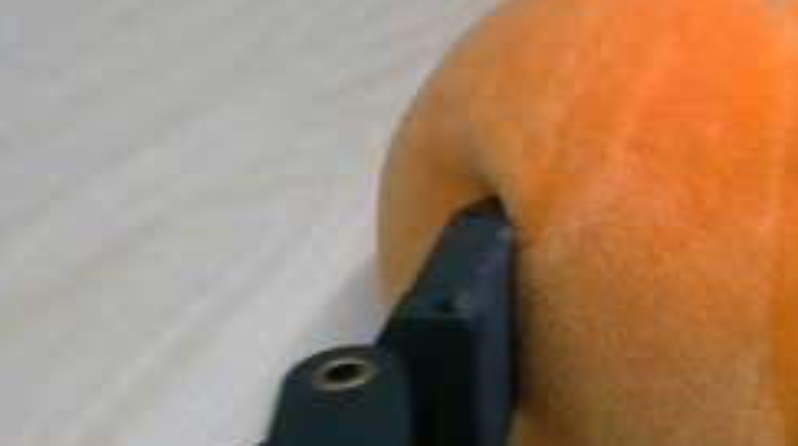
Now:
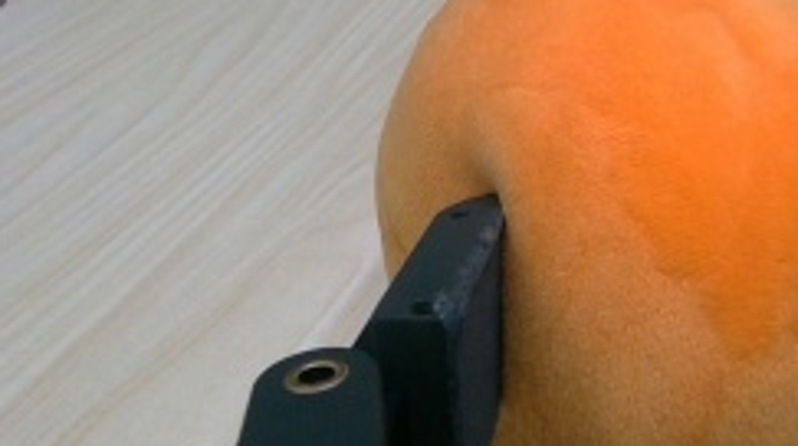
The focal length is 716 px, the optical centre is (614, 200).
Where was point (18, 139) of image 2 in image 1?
out of view
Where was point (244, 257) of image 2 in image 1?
[124, 214]
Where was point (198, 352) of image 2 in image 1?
[43, 316]
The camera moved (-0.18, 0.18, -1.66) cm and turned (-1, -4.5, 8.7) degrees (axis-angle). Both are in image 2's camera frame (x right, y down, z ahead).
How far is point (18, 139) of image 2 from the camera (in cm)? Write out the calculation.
Same point in image 1: out of view, so can't triangulate
Depth by eye ≈ 26.3 cm
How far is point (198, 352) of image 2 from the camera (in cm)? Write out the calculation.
Same point in image 1: (43, 316)
Lens distortion: small
Without the rotation = (43, 316) rotated by (1, 4.5, -8.7) degrees = (153, 373)
Shift in x = 153 - 198 = -45 px
Pixels from centre = 153 - 614 = -461 px
Depth = (focal length × move right - pixels from centre × move ahead) / shift = (716 × (-0.18) - (-461) × (-1.66)) / (-45) = (-128.88 - 765.26) / (-45) = -894.14 / (-45) = 19.9 cm
